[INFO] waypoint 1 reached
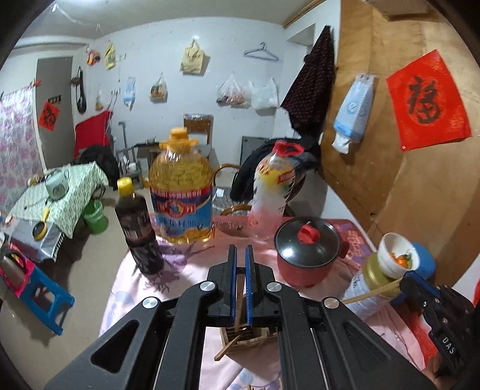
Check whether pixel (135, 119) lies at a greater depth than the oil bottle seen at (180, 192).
Yes

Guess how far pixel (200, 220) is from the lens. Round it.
47 cm

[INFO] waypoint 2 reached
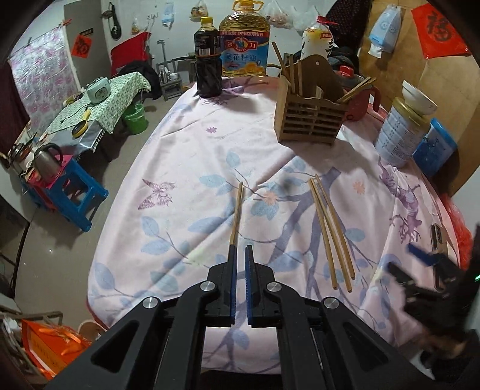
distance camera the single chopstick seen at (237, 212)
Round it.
28 cm

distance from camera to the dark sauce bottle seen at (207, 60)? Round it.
39 cm

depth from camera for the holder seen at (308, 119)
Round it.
33 cm

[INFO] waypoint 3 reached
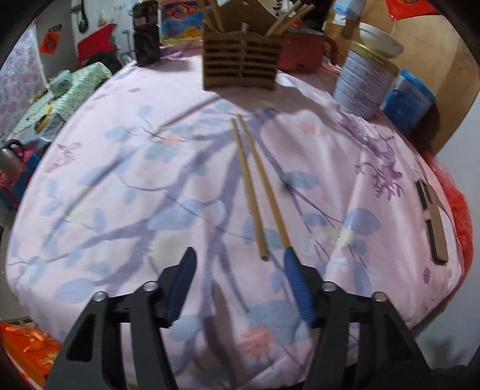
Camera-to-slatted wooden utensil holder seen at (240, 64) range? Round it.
26 cm

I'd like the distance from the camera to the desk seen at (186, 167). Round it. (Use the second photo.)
33 cm

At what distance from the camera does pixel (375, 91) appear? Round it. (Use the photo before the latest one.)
37 cm

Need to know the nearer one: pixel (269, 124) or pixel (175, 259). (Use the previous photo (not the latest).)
Pixel (175, 259)

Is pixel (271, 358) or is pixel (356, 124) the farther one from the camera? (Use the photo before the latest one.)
Pixel (356, 124)

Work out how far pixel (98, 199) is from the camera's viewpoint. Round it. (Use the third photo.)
16 cm

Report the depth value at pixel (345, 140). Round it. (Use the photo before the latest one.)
41 cm

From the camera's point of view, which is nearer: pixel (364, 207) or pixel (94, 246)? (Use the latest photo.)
Pixel (94, 246)

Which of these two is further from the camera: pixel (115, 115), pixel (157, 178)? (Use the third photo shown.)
Pixel (115, 115)

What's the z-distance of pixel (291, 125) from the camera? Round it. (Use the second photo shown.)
35 cm

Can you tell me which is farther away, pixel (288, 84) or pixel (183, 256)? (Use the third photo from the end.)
Pixel (288, 84)

